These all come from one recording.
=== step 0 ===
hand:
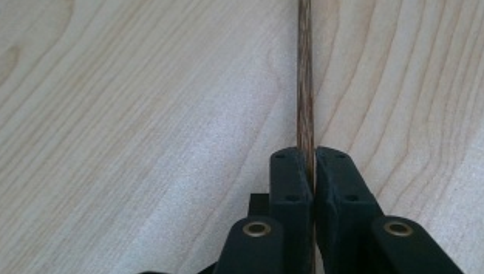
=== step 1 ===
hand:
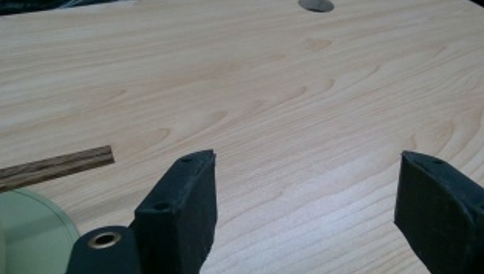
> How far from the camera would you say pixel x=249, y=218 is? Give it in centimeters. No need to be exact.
Roughly 28 centimeters.
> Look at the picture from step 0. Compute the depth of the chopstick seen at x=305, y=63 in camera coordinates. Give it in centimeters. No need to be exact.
Its depth is about 14 centimeters.
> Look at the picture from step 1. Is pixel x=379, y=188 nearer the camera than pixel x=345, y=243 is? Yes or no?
no
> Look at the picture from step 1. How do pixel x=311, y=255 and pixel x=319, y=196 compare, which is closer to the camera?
Pixel x=311, y=255 is closer to the camera.
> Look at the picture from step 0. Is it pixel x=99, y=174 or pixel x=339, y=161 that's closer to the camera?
It looks like pixel x=339, y=161 is nearer.
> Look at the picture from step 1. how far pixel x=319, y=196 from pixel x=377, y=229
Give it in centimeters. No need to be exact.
About 6 centimeters, straight-line.
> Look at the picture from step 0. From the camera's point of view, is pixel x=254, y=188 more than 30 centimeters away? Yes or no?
no
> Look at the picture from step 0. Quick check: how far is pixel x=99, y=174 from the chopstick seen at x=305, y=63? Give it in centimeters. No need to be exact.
Just about 9 centimeters.
